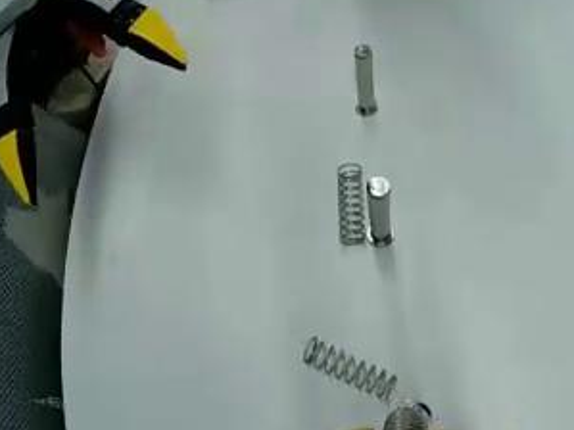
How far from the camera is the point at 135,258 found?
28.1 centimetres

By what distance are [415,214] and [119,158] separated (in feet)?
0.820

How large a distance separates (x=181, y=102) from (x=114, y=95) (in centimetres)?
9.8

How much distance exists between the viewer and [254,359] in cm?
22.7

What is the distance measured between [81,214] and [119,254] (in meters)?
0.067

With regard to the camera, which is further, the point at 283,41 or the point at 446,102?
the point at 283,41

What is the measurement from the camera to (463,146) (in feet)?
0.857

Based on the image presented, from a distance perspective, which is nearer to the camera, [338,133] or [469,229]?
[469,229]

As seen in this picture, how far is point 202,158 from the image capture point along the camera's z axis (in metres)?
0.308

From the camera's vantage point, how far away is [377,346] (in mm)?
213

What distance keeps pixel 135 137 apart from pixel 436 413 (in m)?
0.317

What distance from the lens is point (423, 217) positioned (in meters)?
0.243

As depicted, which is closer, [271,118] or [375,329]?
[375,329]

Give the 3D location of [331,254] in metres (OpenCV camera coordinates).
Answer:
(0.027, 0.024, 0.246)

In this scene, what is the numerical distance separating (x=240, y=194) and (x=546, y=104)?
24.2 cm

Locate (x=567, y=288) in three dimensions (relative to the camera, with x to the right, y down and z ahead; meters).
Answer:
(0.166, 0.042, 0.198)

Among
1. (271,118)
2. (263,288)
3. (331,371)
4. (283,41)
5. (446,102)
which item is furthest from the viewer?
(283,41)

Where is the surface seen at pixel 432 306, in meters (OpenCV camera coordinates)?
(0.082, 0.052, 0.216)

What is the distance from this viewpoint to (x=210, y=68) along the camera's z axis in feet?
1.186

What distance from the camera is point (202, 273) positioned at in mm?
262

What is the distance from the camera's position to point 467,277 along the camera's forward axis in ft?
0.717

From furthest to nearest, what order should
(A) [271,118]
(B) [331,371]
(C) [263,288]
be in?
(A) [271,118], (C) [263,288], (B) [331,371]

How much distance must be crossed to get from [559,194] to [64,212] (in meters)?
0.402
